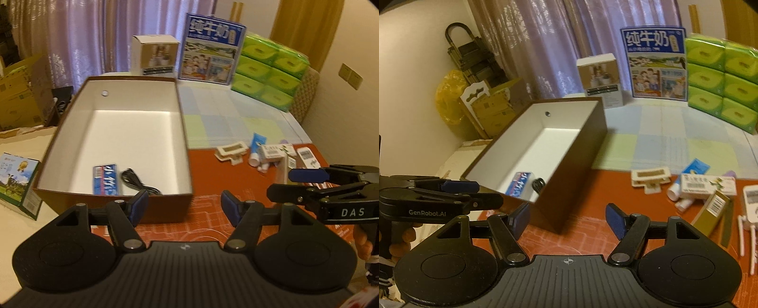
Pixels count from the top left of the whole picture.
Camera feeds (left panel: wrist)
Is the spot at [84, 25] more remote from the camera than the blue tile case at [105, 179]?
Yes
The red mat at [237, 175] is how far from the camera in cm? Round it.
Maybe 42 cm.
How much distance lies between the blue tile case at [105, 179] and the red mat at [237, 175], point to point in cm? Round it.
Straight line: 30 cm.
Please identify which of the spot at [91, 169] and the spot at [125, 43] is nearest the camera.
That would be the spot at [91, 169].
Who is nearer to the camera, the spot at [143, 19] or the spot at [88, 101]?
The spot at [88, 101].
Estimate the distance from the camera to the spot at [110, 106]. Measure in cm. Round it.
The depth is 49 cm.
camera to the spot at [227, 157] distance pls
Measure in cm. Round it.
Estimated at 44 cm.
